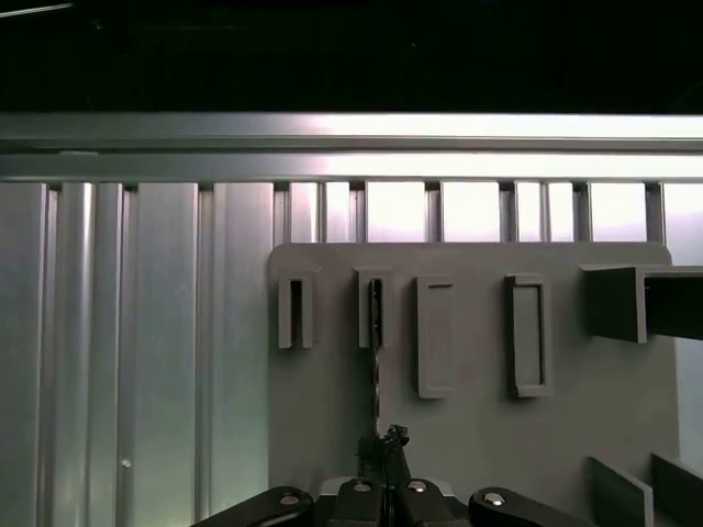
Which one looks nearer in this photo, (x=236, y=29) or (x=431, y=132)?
(x=431, y=132)

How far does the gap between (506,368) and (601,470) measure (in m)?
0.064

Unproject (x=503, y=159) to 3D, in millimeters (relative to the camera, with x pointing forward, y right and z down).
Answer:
(229, 81, -58)

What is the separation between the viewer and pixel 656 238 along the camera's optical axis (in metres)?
0.231

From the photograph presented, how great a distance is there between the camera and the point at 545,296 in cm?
20.9

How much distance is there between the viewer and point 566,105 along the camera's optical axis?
3.294 feet

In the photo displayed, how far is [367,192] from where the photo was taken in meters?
0.227

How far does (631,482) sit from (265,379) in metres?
0.172

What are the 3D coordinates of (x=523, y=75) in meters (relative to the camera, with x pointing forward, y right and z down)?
(1.019, 0.409, -0.459)

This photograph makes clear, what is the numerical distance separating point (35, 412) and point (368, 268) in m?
0.184

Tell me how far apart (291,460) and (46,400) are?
0.129m

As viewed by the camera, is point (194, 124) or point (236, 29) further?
point (236, 29)

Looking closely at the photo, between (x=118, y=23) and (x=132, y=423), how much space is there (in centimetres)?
110.3

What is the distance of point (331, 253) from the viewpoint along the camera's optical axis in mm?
219

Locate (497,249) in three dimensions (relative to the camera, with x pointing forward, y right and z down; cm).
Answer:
(22.1, 7.5, -1.0)

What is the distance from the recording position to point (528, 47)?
102.6 cm

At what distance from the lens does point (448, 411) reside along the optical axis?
217 mm

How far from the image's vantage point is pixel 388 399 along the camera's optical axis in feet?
0.712

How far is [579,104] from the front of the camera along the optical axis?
99.9cm

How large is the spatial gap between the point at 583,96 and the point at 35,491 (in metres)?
1.171
